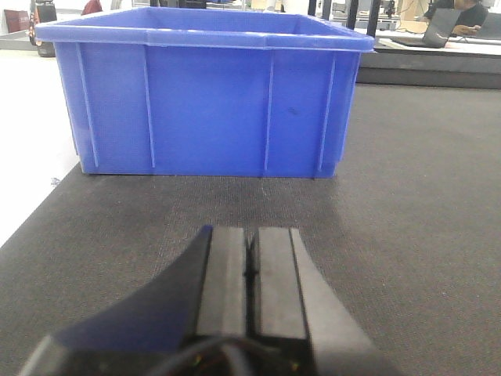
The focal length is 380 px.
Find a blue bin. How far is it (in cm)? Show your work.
Location: (204, 94)
Edge pixels: (63, 89), (353, 94)
Span in the image = √((353 - 63)² + (94 - 89)²) = 290 px
Physical span ≈ 32.2 cm
Depth = focal length · physical span / span in the image = 380 · 32.2 / 290 = 42.2 cm
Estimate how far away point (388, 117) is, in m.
0.758
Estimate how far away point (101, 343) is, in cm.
6.2
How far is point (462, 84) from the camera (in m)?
1.043
